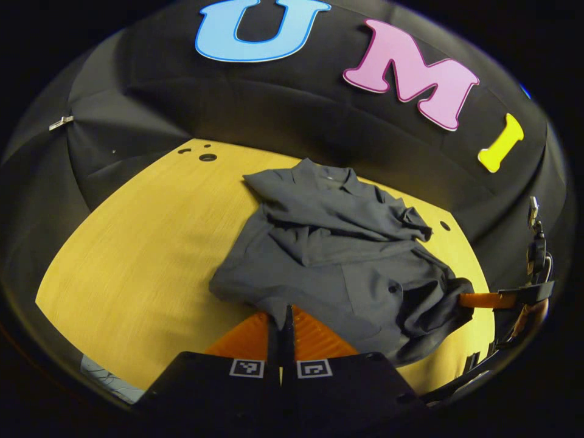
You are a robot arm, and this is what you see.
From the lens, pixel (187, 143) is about 0.56 meters away.
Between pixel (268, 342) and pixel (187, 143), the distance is 0.69 meters.
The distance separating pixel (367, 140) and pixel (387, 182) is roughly 0.21 meters.
